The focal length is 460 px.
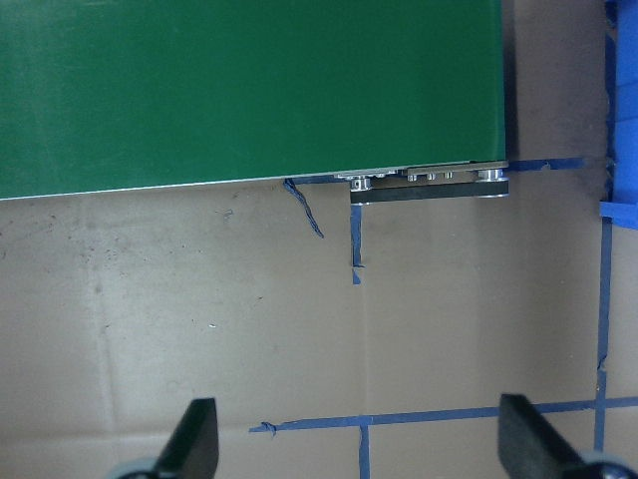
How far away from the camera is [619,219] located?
42.4 centimetres

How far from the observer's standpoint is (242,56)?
347 mm

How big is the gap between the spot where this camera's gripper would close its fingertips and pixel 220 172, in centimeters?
24.3

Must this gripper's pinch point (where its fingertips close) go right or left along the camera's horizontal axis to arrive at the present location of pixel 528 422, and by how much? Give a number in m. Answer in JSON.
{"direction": "right", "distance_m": 0.044}

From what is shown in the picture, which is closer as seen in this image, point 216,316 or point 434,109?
point 434,109

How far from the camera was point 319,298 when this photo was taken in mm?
444

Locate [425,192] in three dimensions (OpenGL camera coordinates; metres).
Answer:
(0.084, 0.038, -0.373)

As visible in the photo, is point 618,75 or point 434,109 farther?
point 618,75

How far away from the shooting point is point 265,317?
44.5 centimetres

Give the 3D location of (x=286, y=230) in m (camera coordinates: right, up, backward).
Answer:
(-0.032, 0.009, -0.434)

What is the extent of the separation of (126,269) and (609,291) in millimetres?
464

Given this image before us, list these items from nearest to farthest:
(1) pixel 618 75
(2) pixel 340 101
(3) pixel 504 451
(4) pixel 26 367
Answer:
(3) pixel 504 451 < (2) pixel 340 101 < (1) pixel 618 75 < (4) pixel 26 367

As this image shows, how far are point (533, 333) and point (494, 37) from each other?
0.277 m

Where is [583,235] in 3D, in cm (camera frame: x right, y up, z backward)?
(25.0, 0.4, -44.1)

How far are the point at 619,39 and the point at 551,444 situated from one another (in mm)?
426

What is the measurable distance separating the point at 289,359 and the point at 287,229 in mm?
128

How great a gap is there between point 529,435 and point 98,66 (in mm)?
364

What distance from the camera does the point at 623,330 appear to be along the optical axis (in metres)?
0.455

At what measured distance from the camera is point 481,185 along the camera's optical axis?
0.362m

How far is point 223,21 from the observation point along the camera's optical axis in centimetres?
34.4

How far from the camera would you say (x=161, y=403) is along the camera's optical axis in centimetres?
45.5

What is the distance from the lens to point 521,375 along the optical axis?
1.505ft

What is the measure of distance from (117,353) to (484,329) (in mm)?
357

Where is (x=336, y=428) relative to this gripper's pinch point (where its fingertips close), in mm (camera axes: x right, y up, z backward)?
(4, -131, -302)

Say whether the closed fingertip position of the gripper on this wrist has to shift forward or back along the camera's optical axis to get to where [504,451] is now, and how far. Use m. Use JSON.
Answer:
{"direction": "back", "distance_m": 0.020}

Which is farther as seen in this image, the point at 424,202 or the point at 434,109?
the point at 424,202

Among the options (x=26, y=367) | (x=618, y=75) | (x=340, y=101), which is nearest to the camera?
(x=340, y=101)
